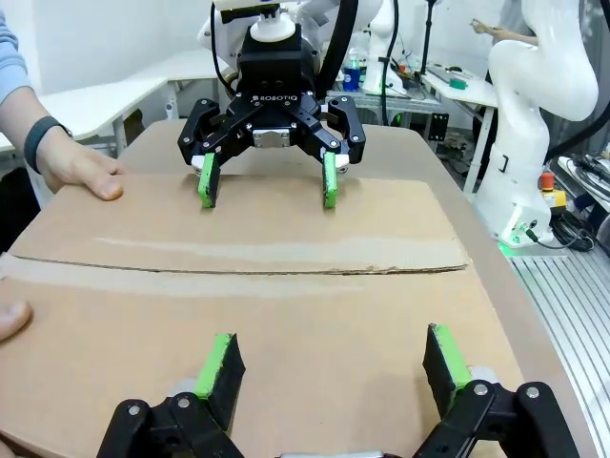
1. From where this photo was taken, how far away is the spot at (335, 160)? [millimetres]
248 millimeters
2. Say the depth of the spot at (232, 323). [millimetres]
175 millimeters
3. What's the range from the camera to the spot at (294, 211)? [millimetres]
256 millimeters
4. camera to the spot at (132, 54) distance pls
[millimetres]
2006 millimeters
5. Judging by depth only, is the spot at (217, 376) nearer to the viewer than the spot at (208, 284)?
yes
